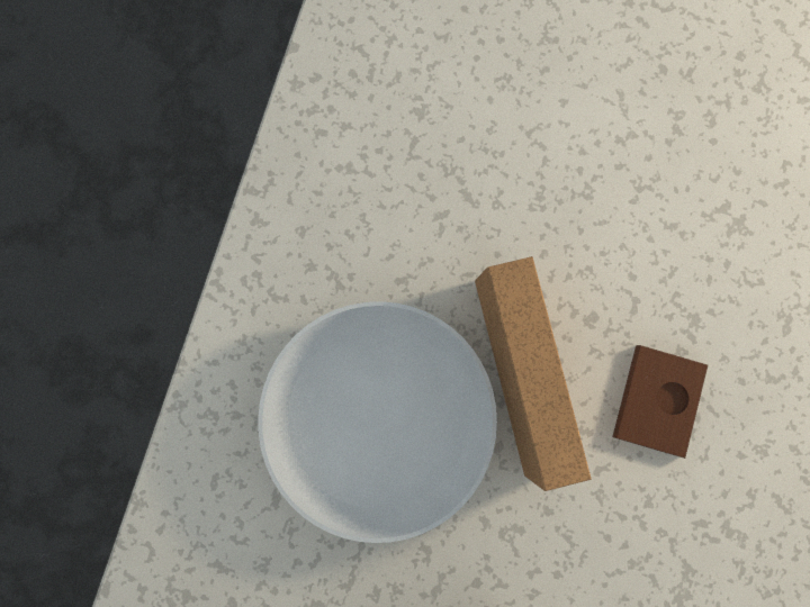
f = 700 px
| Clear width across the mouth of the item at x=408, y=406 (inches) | 5.5 inches |
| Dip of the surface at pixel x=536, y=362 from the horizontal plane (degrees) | 0 degrees |
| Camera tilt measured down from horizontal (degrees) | 84 degrees |
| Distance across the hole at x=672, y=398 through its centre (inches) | 0.8 inches |
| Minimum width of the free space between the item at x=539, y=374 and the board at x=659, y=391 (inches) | 1.4 inches |
